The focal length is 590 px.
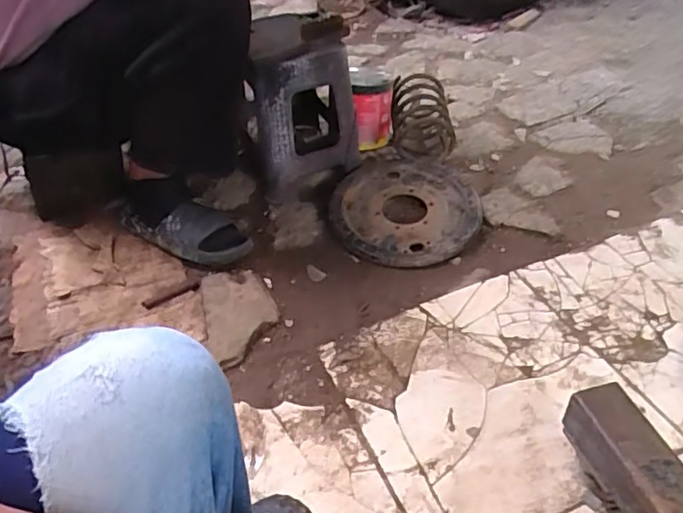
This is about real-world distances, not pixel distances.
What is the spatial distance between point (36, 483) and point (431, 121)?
119.0 cm

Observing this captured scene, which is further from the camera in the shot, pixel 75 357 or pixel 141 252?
pixel 141 252

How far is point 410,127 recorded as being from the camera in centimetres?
137.5

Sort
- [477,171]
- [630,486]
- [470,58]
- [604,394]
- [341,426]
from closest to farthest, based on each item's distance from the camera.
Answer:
[630,486]
[604,394]
[341,426]
[477,171]
[470,58]

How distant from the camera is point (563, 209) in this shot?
3.852ft

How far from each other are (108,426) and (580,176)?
1.208 meters

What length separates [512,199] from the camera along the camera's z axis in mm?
1203

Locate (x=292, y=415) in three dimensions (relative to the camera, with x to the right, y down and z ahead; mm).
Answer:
(-72, 234, 862)

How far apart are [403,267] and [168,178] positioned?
0.462 m

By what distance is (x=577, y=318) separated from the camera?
0.993m

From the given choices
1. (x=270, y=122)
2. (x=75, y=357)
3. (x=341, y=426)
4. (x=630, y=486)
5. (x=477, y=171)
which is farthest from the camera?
(x=477, y=171)

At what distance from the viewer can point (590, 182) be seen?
4.135 ft

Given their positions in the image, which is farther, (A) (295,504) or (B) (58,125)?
(B) (58,125)

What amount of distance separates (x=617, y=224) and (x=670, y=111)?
0.523 metres

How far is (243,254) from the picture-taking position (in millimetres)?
1119

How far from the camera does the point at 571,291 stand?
1040 mm

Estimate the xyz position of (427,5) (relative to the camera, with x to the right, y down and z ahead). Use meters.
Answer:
(0.278, -0.816, 1.904)

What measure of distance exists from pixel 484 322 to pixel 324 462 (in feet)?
1.210

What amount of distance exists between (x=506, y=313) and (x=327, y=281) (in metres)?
0.327

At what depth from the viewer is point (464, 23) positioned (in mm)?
1895

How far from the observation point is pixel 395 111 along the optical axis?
1.344 metres

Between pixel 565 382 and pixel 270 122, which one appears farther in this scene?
pixel 270 122

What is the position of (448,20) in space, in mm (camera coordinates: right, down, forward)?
(346, -765, 1902)
